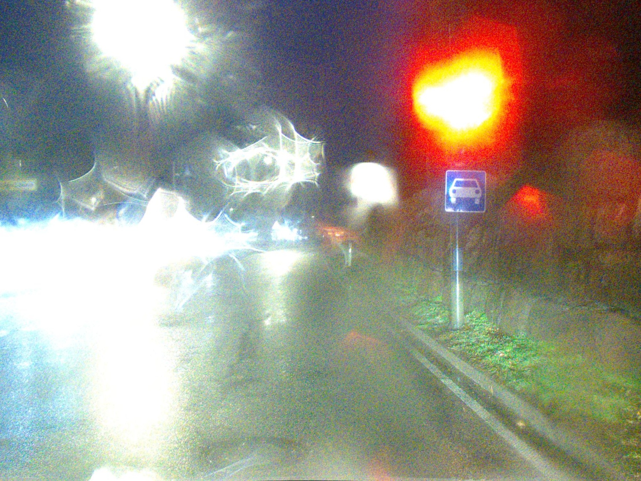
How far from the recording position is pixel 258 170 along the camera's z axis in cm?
7012

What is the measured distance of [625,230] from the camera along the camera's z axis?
6.16m

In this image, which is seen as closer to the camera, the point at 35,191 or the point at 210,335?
the point at 210,335

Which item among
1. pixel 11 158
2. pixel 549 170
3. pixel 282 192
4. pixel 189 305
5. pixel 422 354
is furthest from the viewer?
pixel 282 192

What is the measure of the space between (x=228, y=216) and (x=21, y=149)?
51.7 metres

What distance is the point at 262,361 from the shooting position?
790 cm

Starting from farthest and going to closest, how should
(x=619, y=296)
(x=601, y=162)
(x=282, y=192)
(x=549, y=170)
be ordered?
(x=282, y=192)
(x=549, y=170)
(x=601, y=162)
(x=619, y=296)

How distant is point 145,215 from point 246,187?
43866 mm

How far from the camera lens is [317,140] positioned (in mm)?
24603

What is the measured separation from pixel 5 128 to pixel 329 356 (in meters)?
14.1

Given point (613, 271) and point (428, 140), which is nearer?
point (613, 271)

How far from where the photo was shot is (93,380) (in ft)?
22.1

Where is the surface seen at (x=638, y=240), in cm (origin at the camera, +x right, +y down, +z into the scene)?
(291, 0, 598)

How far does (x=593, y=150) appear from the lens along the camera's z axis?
22.8 feet

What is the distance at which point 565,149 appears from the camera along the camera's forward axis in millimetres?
7663

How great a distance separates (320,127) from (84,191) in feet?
29.9

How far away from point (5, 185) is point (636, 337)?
1748 centimetres

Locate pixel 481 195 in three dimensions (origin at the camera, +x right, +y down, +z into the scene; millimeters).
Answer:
(2419, -638, 9770)

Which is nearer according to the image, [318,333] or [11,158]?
[318,333]

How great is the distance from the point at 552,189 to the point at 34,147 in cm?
1545

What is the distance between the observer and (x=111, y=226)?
35.3 meters

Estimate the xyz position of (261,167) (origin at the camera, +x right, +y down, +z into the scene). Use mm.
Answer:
(-6491, -7526, 70233)

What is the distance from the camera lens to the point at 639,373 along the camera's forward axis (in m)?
5.68
